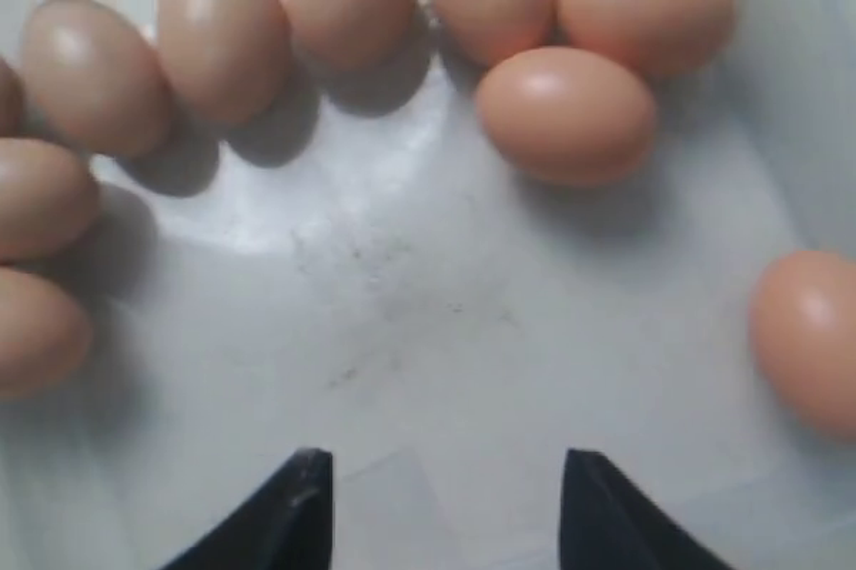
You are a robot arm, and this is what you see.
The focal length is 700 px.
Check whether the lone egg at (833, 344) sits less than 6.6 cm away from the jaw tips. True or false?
false

